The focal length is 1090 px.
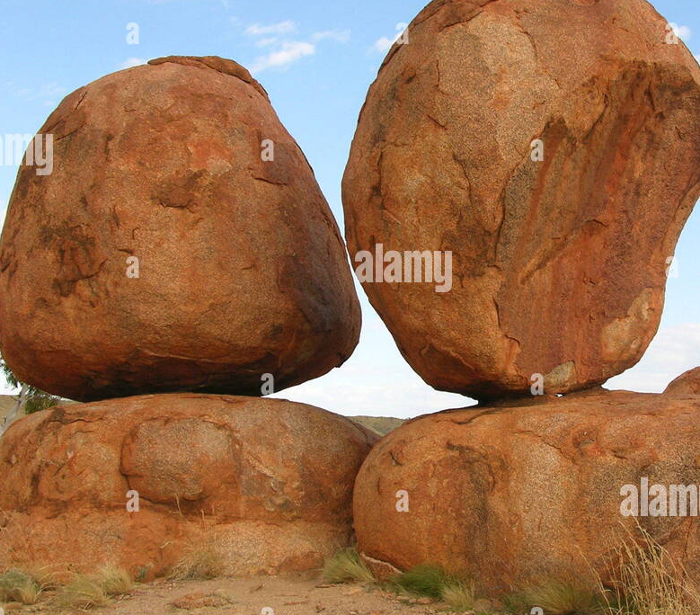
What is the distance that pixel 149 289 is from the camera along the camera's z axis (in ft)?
28.6

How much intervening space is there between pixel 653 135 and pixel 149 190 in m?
3.94

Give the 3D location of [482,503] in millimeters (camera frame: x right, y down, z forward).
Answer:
(862, 1275, 7104)

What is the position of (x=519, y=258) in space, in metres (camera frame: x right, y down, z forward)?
(1.16, -0.34, 7.44)

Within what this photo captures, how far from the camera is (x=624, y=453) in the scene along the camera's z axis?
6642 millimetres

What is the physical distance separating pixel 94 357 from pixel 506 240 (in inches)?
146

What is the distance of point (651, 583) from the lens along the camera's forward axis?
19.9 ft

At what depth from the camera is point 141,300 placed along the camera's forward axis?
8.72 m

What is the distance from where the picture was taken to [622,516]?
257 inches

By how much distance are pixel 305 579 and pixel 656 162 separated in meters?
4.00

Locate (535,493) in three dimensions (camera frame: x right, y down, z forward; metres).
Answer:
(1.16, 1.17, 6.83)

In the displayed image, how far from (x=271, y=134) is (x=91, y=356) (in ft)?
8.04

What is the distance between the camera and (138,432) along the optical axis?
843 cm

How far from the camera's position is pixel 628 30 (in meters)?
7.38

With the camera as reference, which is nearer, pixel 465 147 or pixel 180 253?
pixel 465 147

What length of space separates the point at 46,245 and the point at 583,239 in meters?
4.39

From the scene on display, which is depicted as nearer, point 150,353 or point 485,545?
point 485,545

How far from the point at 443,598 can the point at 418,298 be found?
2026mm

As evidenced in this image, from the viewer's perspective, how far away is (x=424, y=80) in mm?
7359

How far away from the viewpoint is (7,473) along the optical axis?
885 centimetres

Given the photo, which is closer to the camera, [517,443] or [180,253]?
[517,443]
